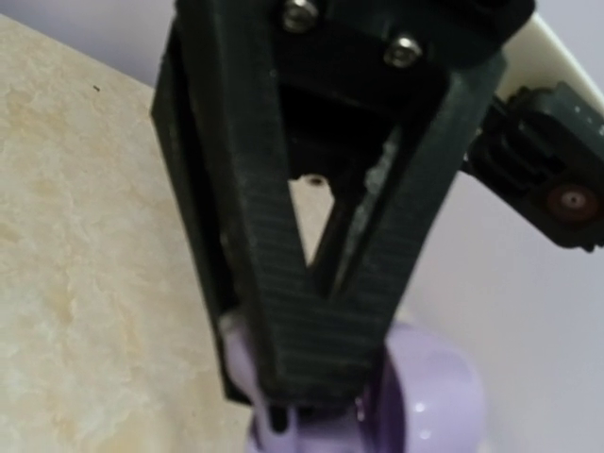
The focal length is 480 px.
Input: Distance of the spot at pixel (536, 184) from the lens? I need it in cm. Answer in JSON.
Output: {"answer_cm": 13.3}
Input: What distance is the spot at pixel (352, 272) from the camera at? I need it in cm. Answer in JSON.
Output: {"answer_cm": 7.5}
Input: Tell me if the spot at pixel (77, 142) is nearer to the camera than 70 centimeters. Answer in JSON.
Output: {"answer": true}
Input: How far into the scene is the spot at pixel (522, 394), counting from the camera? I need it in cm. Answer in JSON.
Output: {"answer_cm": 59.0}
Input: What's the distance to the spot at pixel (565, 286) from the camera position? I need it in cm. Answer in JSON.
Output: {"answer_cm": 59.3}
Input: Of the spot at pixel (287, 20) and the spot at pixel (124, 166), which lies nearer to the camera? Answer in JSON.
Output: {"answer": "spot at pixel (287, 20)"}
